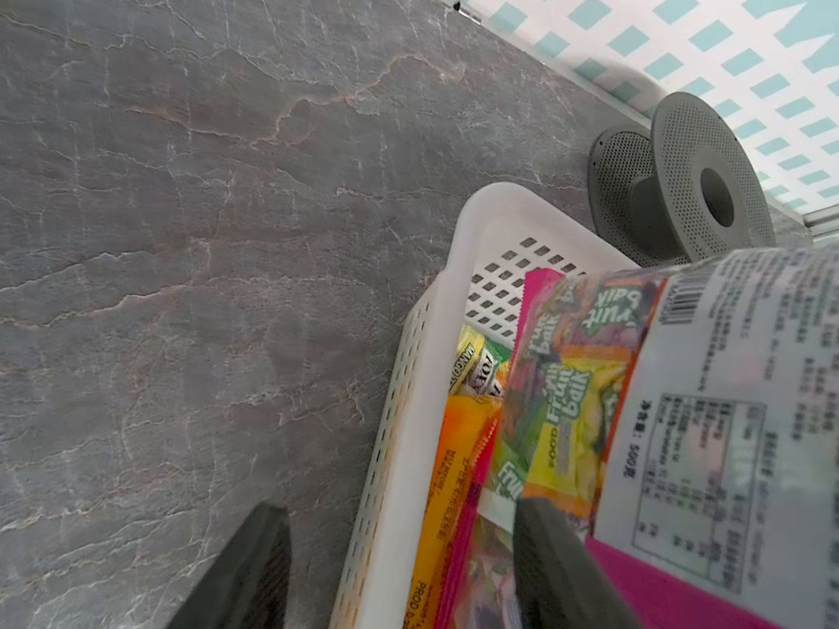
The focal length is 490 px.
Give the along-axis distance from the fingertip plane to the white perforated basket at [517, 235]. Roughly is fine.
about 17 cm

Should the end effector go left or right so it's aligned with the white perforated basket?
right

